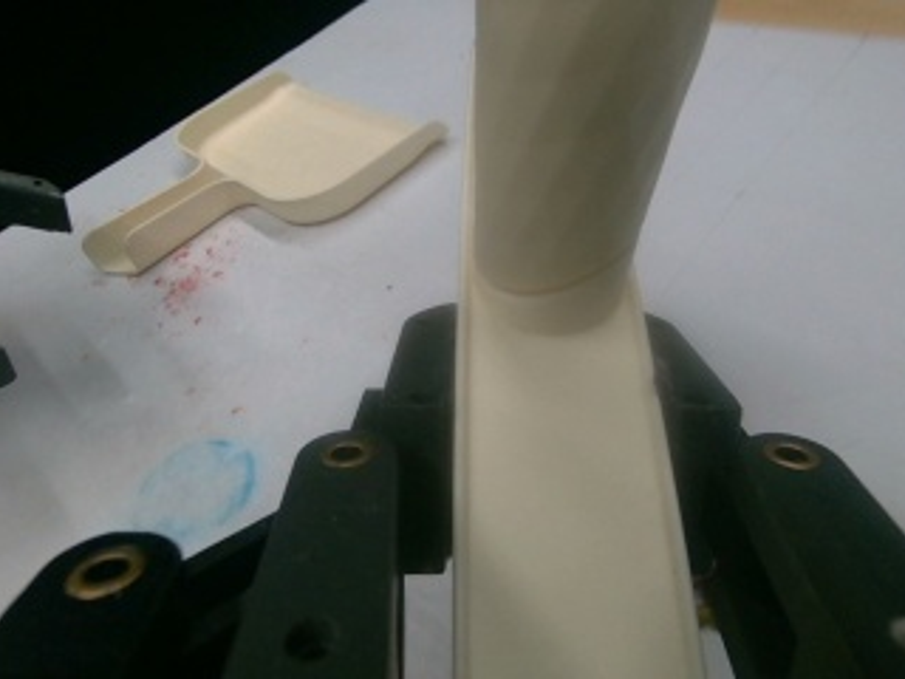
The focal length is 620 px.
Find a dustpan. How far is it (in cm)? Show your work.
Location: (298, 151)
Edge pixels: (86, 254), (372, 111)
Span in pixels = sqrt((372 - 86)^2 + (254 - 111)^2) = 320 px
True span: about 18.5 cm
Distance from the camera = focal length * true span / span in pixels = 620 * 18.5 / 320 = 35.8 cm
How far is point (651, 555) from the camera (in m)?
0.070
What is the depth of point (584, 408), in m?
0.083
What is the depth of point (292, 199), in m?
0.310
